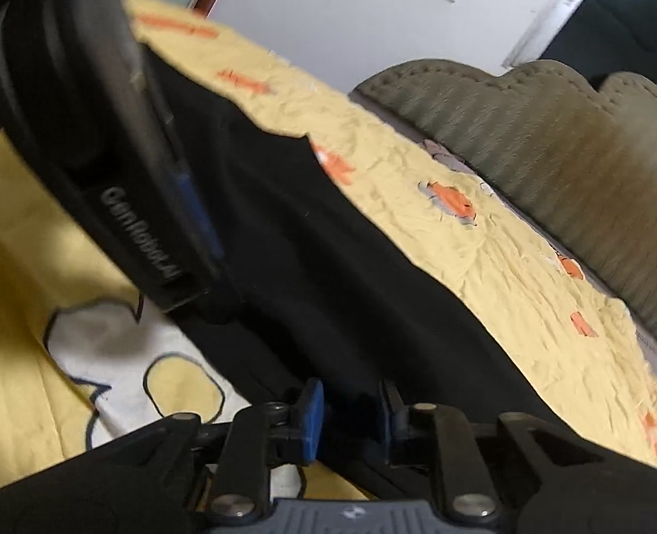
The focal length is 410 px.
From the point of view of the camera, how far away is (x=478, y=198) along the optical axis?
0.796 m

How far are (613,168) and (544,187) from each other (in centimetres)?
31.2

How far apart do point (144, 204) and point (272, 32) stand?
1.632 metres

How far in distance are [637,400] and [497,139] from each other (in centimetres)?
112.9

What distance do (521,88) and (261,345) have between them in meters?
1.483

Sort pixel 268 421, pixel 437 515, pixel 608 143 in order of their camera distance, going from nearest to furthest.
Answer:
pixel 437 515, pixel 268 421, pixel 608 143

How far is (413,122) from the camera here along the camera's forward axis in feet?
4.688

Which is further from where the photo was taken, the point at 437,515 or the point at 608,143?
the point at 608,143

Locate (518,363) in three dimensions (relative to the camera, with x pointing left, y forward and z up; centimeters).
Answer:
(-17.3, 34.0, -8.8)

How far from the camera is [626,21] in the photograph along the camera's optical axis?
111.8 centimetres

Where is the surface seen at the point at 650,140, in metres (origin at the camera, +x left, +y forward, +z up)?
(-1.240, 1.185, 0.526)

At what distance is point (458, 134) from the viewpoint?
1.400 meters

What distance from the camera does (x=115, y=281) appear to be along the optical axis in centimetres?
16.5

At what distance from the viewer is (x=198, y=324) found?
0.162 m

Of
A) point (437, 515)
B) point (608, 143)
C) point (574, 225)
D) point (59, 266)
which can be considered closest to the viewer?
point (437, 515)

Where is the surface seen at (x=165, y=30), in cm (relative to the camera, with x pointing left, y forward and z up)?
(29.4, 59.8, 42.0)

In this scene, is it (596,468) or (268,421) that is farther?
(268,421)

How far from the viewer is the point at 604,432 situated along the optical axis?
32.8cm

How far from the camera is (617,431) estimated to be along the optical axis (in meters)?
0.348

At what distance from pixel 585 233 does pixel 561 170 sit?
0.936 ft

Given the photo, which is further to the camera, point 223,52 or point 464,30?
point 464,30

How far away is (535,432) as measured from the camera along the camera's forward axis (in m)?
0.077

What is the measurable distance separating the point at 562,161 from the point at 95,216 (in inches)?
62.73
